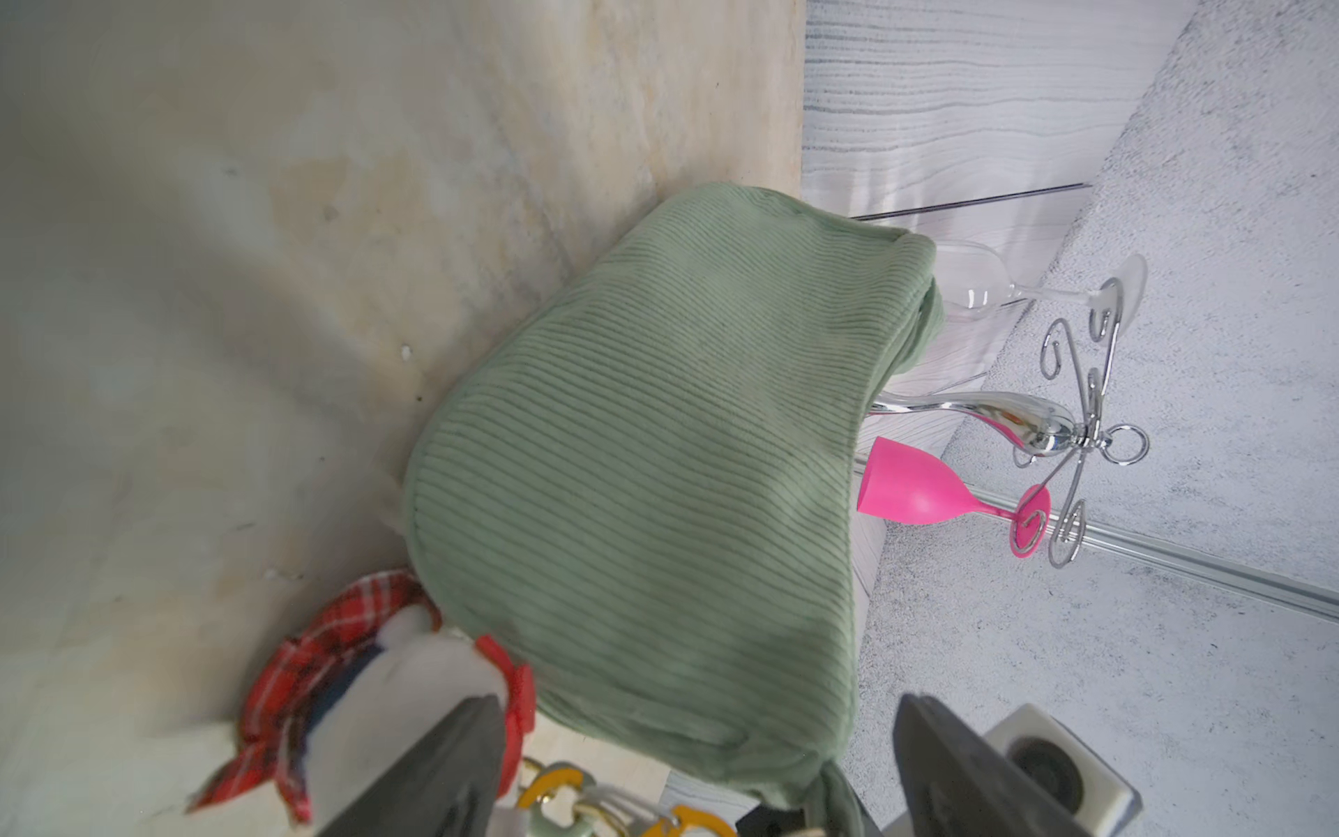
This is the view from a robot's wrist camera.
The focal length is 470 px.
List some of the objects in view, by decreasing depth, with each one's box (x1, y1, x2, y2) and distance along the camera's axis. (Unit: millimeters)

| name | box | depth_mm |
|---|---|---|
| white camera | [883, 704, 1142, 837] | 134 |
| green ribbed cloth | [406, 184, 942, 835] | 134 |
| white plush toy | [192, 569, 535, 837] | 114 |

